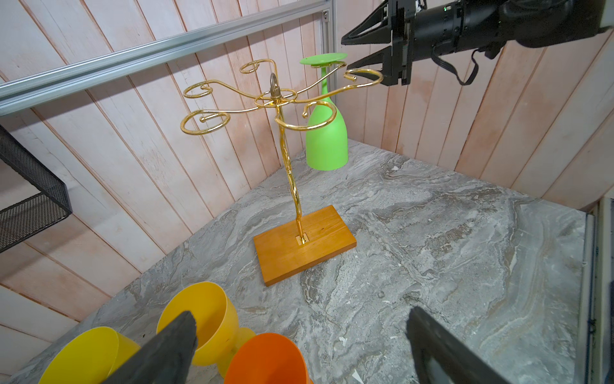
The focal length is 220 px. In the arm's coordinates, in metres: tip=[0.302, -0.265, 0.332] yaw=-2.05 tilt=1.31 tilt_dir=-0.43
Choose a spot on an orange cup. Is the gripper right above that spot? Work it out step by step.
Orange cup: pixel (265, 358)
Going straight down, the gripper lands: below the picture
Gap right in the picture ~ -0.074 m
Gap up in the picture ~ 0.037 m
Picture right, in the arm's axes = (cos(yaw), sin(yaw)) = (cos(-2.05), sin(-2.05)) = (-0.461, -0.887)
Picture up, in the arm's axes = (-sin(yaw), cos(yaw)) = (0.887, -0.461)
Move = gap right * picture right + gap up * picture up = -0.074 * (-0.461, -0.887) + 0.037 * (0.887, -0.461) = (0.067, 0.049) m
Target = tip + move = (0.302, -0.265) + (0.067, 0.049) = (0.369, -0.216) m
Distance to move = sqrt(0.067**2 + 0.049**2) = 0.083 m
Lined up (within 0.02 m)? 0.083 >= 0.02, so no
